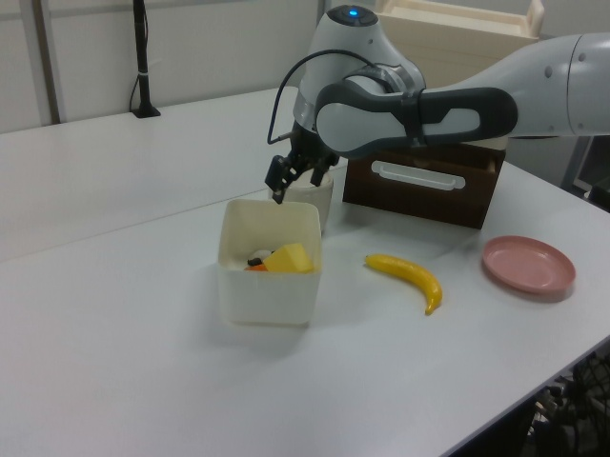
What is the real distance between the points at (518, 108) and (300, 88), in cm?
34.3
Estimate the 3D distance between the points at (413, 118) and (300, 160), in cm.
29.8
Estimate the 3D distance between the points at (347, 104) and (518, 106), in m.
0.197
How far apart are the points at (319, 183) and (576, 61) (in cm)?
52.2
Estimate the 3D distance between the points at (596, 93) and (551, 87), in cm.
4.4
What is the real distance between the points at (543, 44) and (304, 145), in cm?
38.5
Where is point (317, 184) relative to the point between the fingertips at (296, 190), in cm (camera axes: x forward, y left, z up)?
1.8, -3.8, 1.3
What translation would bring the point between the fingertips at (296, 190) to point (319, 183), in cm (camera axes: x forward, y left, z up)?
1.4, -4.1, 1.5
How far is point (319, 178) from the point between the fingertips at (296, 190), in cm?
4.7
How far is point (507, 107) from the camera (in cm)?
62.5
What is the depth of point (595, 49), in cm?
59.4
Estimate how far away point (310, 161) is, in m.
0.953
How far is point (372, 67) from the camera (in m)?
0.769
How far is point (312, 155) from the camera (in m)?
0.921
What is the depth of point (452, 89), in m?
0.654
